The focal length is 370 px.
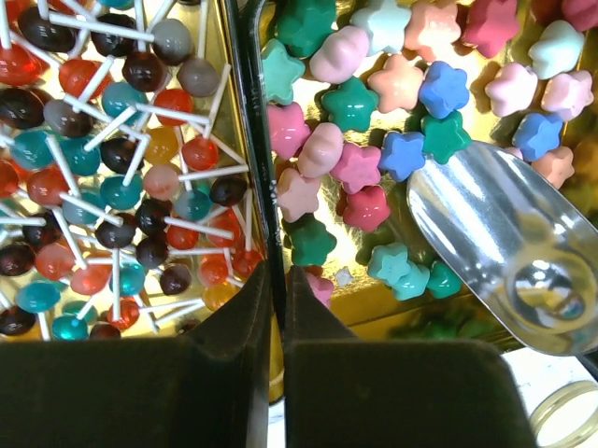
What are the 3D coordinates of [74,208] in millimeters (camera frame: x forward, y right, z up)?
(138, -87, 8)

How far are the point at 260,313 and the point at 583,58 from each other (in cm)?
19.1

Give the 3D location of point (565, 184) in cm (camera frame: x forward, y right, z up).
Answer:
(19.8, 14.4, 2.4)

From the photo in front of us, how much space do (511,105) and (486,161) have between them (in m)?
0.029

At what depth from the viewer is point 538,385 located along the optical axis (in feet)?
1.008

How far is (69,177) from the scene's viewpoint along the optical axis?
0.133 metres

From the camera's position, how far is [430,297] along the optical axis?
8.49 inches

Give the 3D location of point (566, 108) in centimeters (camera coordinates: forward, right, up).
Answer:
(17.0, 12.5, 5.7)

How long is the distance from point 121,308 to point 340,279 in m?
0.108

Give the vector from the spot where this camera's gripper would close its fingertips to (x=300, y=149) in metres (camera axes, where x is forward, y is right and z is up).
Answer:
(0.008, 0.006, 0.052)

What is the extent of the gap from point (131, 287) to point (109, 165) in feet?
0.176

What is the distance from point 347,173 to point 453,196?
0.055m

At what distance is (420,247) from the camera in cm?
19.9

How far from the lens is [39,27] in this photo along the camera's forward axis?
11.6 centimetres

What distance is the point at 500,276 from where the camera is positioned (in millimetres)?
178

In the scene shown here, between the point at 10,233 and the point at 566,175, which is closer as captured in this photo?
the point at 10,233

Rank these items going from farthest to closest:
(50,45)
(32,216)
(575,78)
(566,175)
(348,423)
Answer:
1. (566,175)
2. (575,78)
3. (32,216)
4. (50,45)
5. (348,423)

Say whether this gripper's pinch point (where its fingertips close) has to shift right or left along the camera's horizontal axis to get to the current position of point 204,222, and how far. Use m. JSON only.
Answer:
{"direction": "left", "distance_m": 0.035}

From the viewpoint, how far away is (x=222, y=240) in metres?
0.161

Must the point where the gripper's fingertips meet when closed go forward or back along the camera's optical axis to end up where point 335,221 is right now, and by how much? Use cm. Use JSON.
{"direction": "forward", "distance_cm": 3.2}

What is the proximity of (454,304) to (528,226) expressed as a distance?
7.0 cm

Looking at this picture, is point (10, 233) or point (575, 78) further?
point (575, 78)

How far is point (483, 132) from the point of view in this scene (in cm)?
17.9

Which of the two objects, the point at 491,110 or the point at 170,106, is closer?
the point at 170,106

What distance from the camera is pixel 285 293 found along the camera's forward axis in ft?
0.361

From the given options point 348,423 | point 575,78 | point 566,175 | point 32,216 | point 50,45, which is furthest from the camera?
point 566,175

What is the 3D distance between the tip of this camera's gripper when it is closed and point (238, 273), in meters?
0.030
